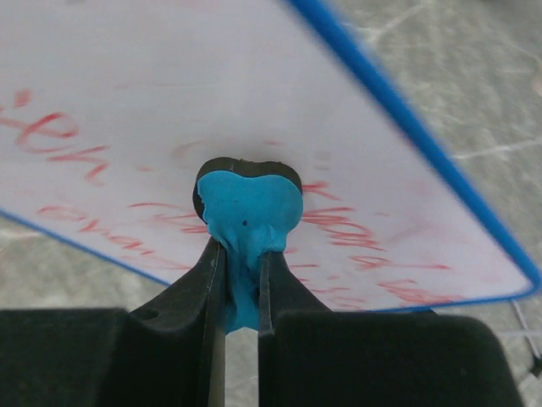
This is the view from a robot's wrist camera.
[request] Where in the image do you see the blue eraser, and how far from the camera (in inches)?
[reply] (x=251, y=199), 5.0 in
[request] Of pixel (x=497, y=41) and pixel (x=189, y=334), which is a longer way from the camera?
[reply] pixel (x=497, y=41)
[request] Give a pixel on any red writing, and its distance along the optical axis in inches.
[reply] (x=24, y=136), 6.1 in
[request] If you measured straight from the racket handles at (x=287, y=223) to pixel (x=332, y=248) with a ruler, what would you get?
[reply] I can't tell, because I don't see any racket handles.
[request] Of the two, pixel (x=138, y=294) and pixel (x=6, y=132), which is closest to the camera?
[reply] pixel (x=6, y=132)
